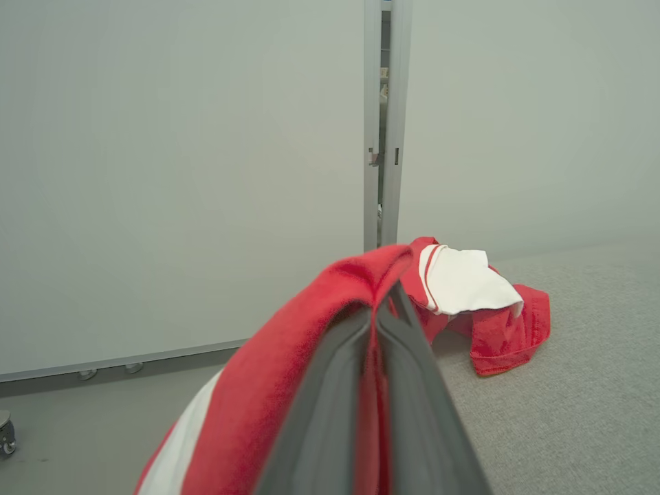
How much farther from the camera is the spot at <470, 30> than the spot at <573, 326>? 0.275 metres
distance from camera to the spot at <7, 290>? 0.668 metres
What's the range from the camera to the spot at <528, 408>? 0.265 metres
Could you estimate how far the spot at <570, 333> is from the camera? 0.333 metres
